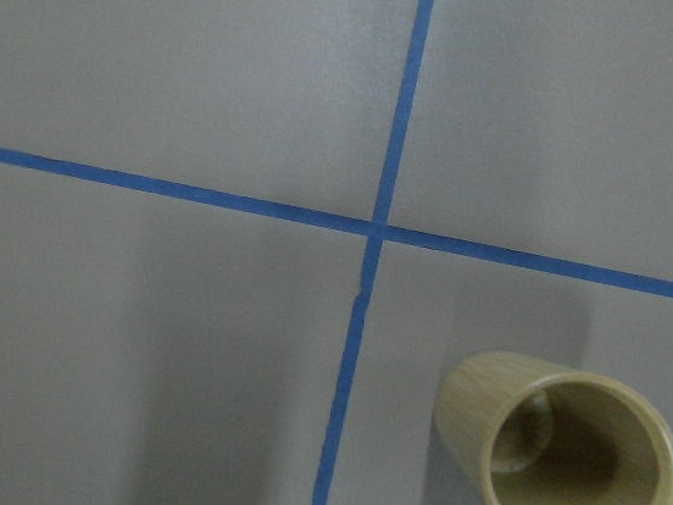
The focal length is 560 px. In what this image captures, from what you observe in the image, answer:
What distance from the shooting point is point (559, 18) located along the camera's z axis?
388mm

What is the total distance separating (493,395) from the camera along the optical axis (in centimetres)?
27.1

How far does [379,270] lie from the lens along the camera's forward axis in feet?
1.221

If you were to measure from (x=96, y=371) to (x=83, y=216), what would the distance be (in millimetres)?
104

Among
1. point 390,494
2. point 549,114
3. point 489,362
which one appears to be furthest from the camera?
point 549,114

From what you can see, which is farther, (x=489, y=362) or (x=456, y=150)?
(x=456, y=150)

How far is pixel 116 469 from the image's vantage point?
360 millimetres

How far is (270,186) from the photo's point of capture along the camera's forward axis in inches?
14.86

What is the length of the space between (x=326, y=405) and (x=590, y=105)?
10.43 inches

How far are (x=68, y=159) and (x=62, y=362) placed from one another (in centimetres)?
13.7

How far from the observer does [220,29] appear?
1.273 feet

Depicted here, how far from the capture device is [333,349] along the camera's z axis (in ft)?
1.205

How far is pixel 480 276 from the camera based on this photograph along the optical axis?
1.219 ft

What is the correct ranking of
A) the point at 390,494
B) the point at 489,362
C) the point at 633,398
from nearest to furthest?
the point at 633,398
the point at 489,362
the point at 390,494

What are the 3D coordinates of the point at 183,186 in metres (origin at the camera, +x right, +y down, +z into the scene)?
(-0.103, -0.045, 0.377)

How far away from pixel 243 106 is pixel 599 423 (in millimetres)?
290

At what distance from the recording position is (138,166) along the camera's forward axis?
37.9cm

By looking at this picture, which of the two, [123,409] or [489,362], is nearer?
[489,362]

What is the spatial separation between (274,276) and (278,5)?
18.6 centimetres

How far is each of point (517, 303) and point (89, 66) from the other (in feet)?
1.083

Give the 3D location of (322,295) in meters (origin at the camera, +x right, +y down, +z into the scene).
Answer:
(-0.009, 0.029, 0.370)

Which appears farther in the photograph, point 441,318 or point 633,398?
point 441,318

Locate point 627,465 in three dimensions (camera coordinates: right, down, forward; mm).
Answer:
(141, 104, 276)
